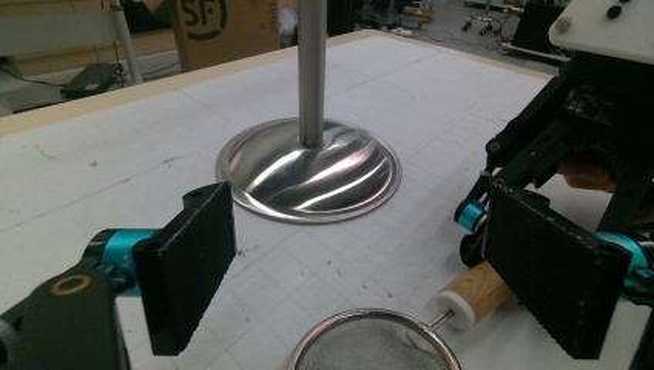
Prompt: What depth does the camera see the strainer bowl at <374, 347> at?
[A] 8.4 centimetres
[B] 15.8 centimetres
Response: B

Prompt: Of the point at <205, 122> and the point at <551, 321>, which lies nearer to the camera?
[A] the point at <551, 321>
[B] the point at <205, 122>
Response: A

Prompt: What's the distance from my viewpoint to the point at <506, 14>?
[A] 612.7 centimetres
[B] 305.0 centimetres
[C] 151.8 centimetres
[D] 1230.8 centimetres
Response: B

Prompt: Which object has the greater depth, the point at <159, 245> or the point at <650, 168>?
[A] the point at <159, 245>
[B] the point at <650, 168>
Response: B

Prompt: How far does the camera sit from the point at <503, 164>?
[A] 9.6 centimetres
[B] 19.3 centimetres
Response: B

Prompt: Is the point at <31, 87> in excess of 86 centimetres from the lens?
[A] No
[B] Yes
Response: B

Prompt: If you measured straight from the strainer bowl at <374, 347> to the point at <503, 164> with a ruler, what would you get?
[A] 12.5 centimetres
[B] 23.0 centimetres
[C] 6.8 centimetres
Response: A

